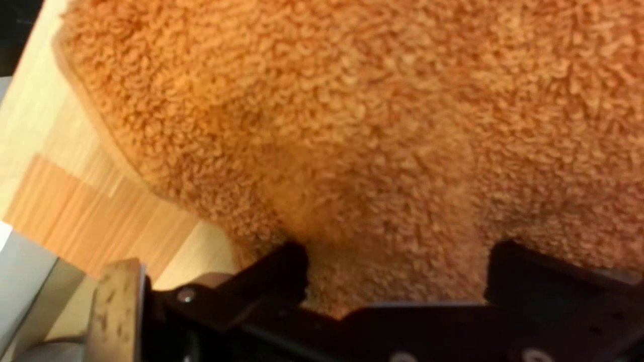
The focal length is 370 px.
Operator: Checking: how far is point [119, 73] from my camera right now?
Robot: 4in
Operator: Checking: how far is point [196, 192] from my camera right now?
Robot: 5in
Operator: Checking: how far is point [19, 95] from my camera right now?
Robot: 5in
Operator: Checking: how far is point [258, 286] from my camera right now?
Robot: 4in
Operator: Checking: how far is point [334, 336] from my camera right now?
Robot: 3in
